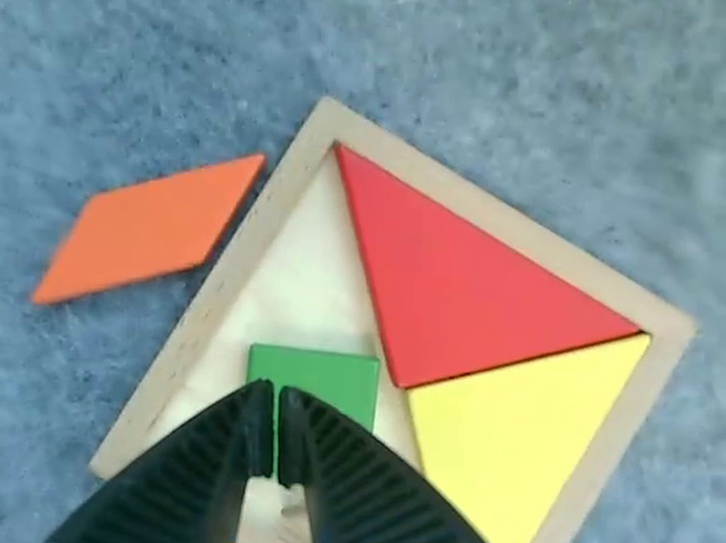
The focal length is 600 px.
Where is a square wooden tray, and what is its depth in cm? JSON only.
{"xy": [662, 330], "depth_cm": 16.6}
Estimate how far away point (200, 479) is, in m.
0.096
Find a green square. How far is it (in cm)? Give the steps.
Position in the image: (320, 383)
Endpoints: (247, 378), (376, 394)
Apparent size = √((376 - 247)² + (394 - 378)²) = 130 px
Real size ≈ 3.5 cm
Distance = focal length × real size / apparent size = 600 × 3.5 / 130 = 16.2 cm
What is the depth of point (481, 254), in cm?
16.5
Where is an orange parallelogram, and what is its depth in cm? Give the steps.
Position in the image: (147, 226)
Endpoints: (137, 184), (160, 276)
Apparent size = √((160 - 137)² + (276 - 184)²) = 95 px
Real size ≈ 2.6 cm
Distance = focal length × real size / apparent size = 600 × 2.6 / 95 = 16.4 cm
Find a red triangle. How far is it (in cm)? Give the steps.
Position in the image: (460, 280)
Endpoints: (399, 385), (491, 234)
Apparent size = √((491 - 399)² + (385 - 234)²) = 177 px
Real size ≈ 4.8 cm
Distance = focal length × real size / apparent size = 600 × 4.8 / 177 = 16.3 cm
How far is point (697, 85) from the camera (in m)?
0.176
